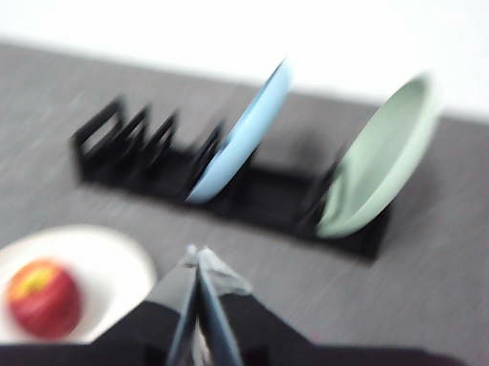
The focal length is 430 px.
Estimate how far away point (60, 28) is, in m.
0.937
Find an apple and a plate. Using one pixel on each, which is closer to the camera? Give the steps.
Apple: pixel (44, 298), depth ≈ 37.9 cm
Plate: pixel (109, 265), depth ≈ 48.1 cm
Depths: 37.9 < 48.1
Closer: apple
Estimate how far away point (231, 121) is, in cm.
73.4
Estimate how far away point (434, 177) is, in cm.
61.2
